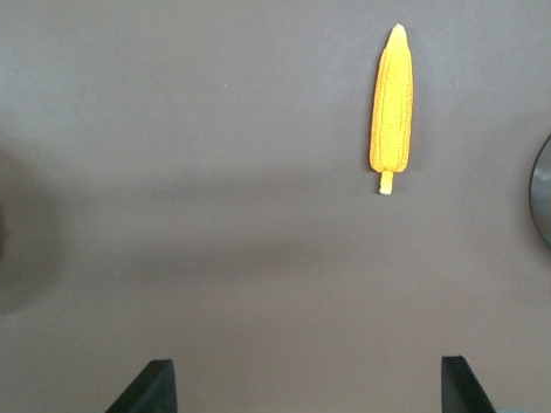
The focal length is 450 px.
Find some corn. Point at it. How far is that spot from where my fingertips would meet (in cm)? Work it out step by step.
Where the fingertips would meet: at (310, 363), depth ~ 16.4 cm
Corn: at (392, 100), depth ~ 55.5 cm
Forward = object depth - fingertip depth = 55.5 - 16.4 = 39.1 cm
Right of the fingertips ~ 7.5 cm
Down from the fingertips ~ -18.0 cm
Distance = sqrt(forward**2 + right**2 + down**2) = sqrt(39.1**2 + 7.5**2 + (-18.0)**2) = 43.7 cm
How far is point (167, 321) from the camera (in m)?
0.64
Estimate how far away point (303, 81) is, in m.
0.58
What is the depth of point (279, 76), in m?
0.58
